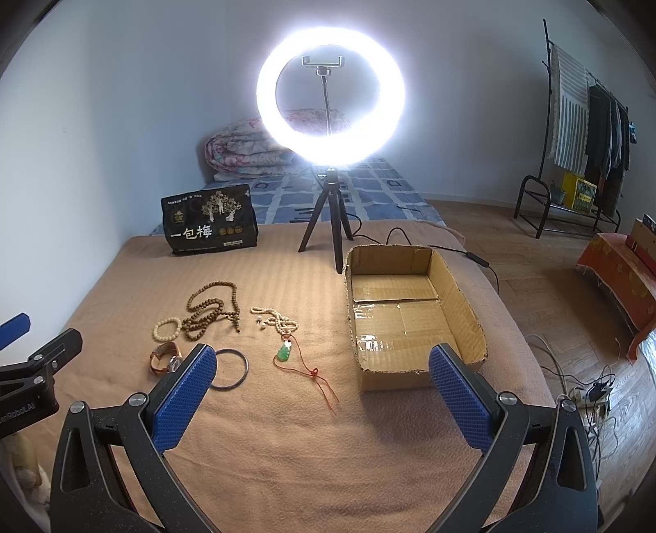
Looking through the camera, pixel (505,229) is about 1369 millimetres away.
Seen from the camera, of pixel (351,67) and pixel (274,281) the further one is pixel (351,67).
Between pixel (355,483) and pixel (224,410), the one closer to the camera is pixel (355,483).
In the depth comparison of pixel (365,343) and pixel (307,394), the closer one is pixel (307,394).
